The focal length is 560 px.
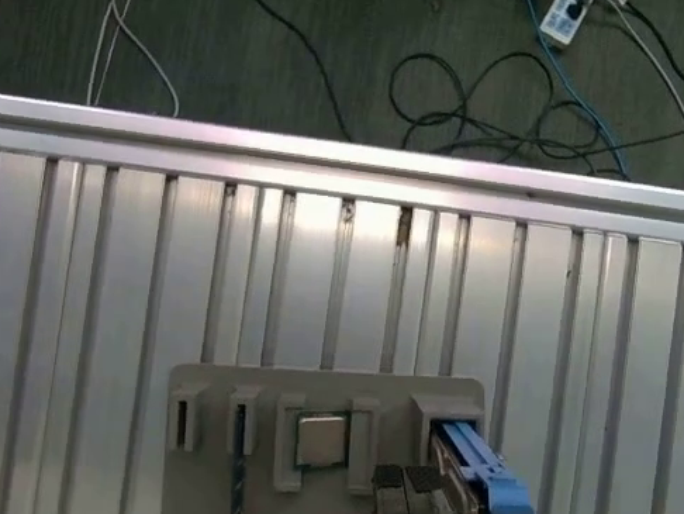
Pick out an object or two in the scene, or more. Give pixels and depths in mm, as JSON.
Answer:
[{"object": "power strip", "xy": [579, 3], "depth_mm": 1216}, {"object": "processor chip", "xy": [321, 438], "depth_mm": 354}]

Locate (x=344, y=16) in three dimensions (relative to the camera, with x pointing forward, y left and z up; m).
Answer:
(1.246, -0.006, 0.532)

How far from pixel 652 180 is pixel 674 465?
1.02 m

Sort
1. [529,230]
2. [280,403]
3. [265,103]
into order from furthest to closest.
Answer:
[265,103] → [529,230] → [280,403]

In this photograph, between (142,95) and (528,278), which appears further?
(142,95)

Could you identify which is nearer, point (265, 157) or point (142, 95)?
point (265, 157)

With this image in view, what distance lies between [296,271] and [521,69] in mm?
1052

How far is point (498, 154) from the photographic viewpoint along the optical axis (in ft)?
4.03

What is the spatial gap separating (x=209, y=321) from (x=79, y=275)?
0.09m

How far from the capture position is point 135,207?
38.1 centimetres

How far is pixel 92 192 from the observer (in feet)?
1.25

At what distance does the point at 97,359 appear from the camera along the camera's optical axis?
37.6 centimetres

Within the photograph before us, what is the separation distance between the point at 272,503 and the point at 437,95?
1.05m

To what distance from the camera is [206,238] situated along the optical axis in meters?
0.38

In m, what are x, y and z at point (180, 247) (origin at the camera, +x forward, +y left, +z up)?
(0.380, 0.107, 0.006)

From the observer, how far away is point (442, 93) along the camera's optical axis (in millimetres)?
1235

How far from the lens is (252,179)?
0.38 metres

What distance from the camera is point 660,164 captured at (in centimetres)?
122.5
